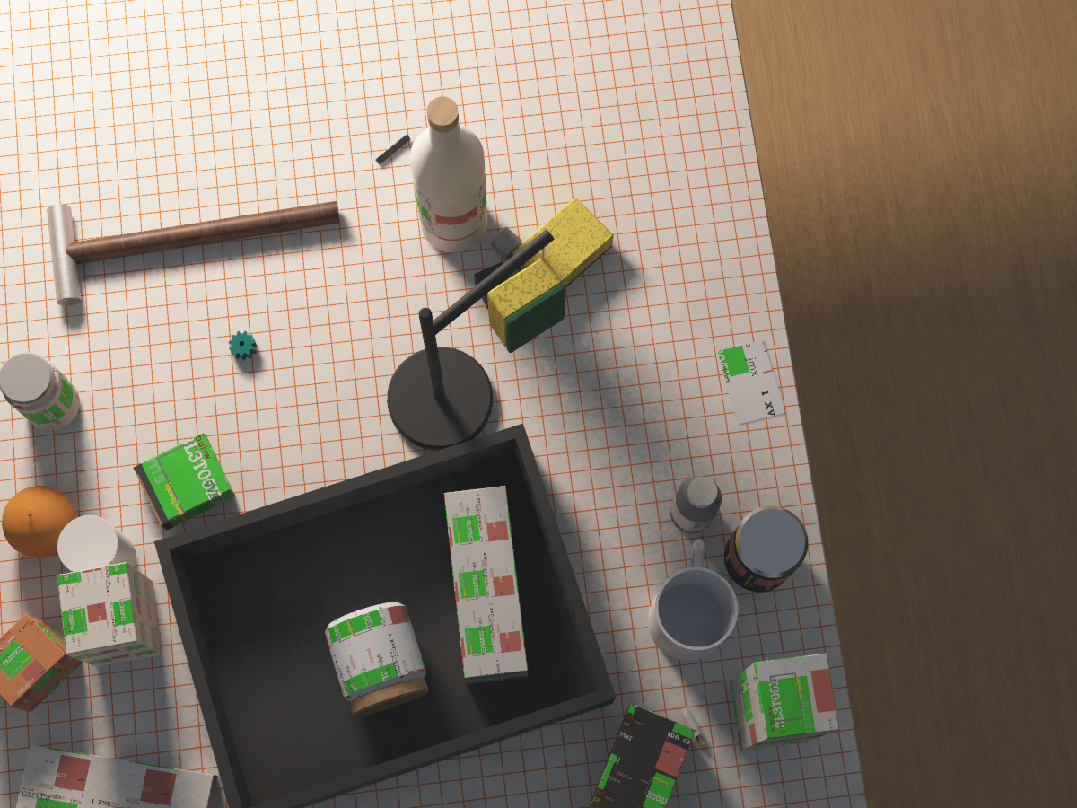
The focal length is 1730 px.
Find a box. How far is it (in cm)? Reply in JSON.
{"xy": [184, 481], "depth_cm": 183.9}
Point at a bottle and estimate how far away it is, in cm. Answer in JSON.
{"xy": [696, 505], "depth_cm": 175.8}
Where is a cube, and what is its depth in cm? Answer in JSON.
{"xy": [506, 243], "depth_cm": 191.6}
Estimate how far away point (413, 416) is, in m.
1.88
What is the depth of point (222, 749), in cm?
172.6
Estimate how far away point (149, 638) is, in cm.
176.5
